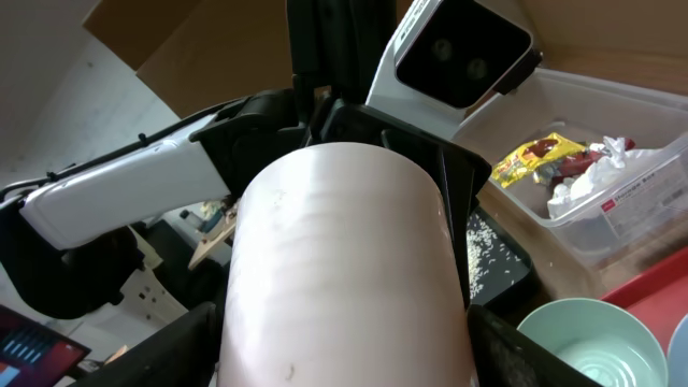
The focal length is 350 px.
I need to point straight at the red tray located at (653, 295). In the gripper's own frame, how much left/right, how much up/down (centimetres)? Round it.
right: 30, down: 16
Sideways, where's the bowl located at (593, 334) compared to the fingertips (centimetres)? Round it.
right: 25
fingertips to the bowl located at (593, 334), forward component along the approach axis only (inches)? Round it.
7
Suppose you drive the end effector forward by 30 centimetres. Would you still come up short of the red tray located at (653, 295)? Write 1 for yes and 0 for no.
0
